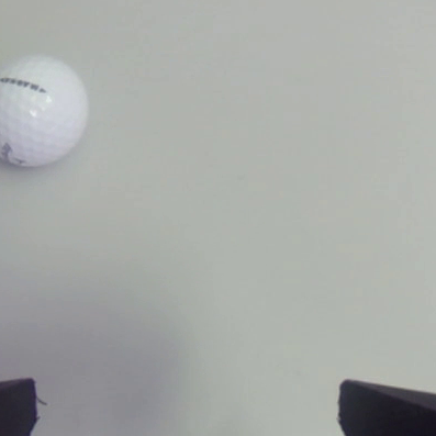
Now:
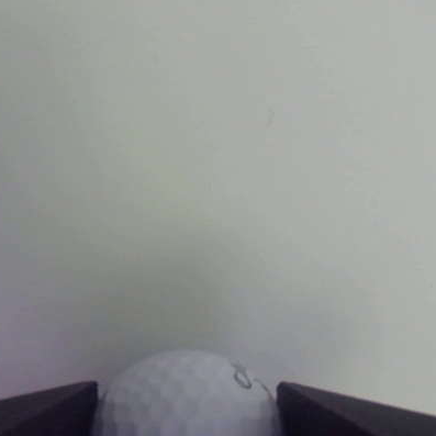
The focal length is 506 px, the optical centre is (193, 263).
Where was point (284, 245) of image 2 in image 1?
[85, 39]
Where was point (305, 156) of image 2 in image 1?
out of view
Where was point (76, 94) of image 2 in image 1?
out of view
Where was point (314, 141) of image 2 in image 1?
out of view
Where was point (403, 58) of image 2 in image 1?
out of view
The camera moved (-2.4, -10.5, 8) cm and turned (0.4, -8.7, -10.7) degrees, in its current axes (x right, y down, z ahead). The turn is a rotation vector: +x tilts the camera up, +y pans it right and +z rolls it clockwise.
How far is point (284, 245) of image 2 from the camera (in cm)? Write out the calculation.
Same point in image 1: (85, 39)
Lens distortion: too large to triangulate
Depth ~ 14.4 cm
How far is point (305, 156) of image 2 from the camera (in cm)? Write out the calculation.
Same point in image 1: out of view, so can't triangulate
Depth ~ 15.3 cm
